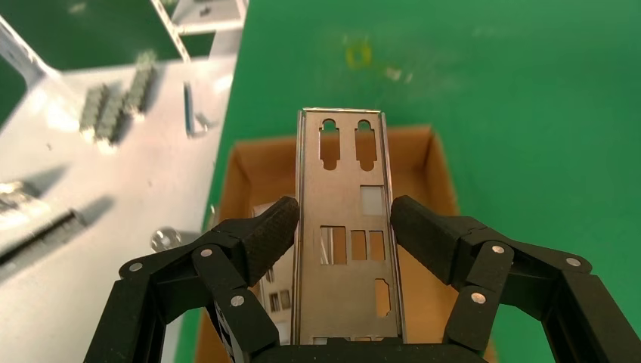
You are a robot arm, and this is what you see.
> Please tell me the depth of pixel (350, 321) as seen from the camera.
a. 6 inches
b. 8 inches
a. 6 inches
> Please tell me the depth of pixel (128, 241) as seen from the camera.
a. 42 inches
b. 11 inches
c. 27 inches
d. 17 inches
d. 17 inches
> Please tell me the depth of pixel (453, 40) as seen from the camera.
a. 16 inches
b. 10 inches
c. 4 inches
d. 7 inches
a. 16 inches
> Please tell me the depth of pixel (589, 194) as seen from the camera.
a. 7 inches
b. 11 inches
b. 11 inches
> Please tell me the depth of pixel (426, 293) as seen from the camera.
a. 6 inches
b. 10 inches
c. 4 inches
b. 10 inches
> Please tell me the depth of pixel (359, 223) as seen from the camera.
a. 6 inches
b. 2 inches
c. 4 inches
a. 6 inches
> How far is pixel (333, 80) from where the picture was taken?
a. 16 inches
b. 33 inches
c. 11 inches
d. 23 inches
a. 16 inches
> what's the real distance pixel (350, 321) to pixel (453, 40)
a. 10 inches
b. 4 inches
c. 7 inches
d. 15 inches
d. 15 inches
